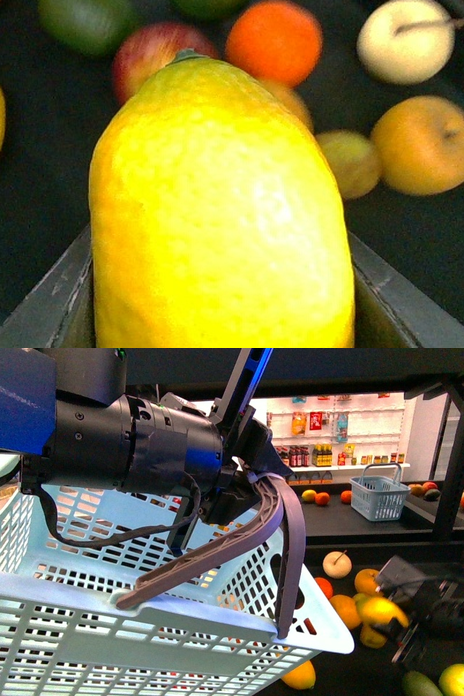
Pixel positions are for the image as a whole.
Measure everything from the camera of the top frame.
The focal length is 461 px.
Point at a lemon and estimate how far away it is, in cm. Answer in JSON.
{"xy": [223, 243], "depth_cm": 6.8}
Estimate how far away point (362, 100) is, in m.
0.465
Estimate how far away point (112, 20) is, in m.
0.352
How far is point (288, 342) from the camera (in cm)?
6.7
